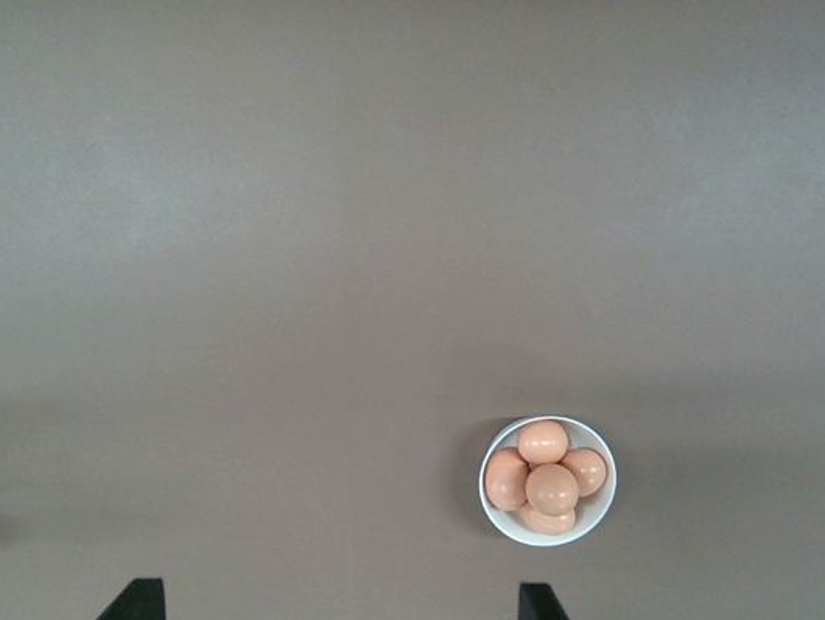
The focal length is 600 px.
### In the picture, is moving to the bowl at <592, 507> from the centre a move away from or towards the right edge?
towards

### Would you agree or disagree that, from the camera's view, the orange-brown egg at <586, 463> is not on the gripper's right?
disagree

